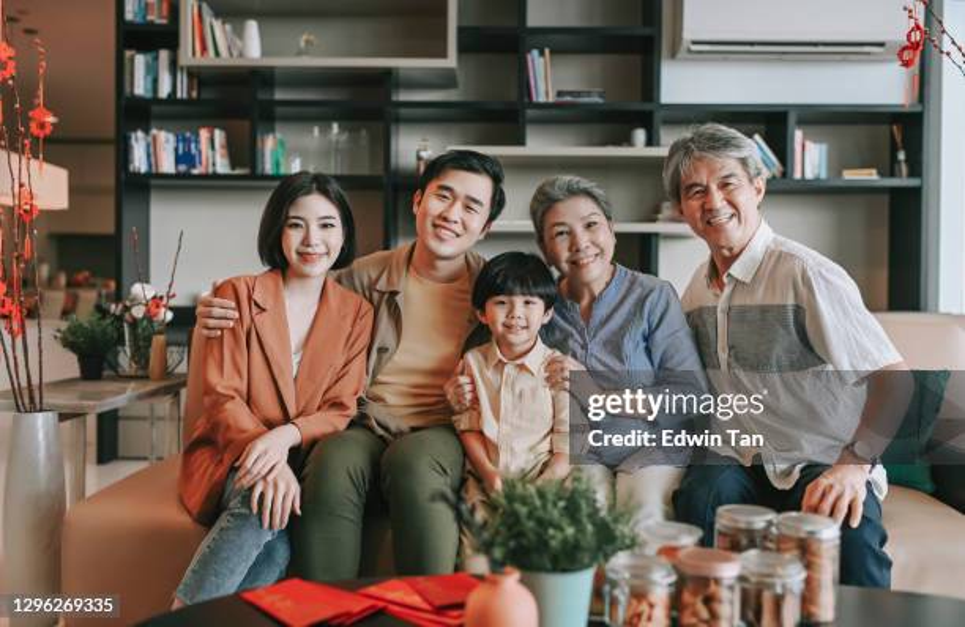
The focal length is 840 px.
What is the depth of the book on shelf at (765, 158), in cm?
422.3
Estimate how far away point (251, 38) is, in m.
4.211
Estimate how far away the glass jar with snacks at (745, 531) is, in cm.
119.5
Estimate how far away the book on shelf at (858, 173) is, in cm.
428.9
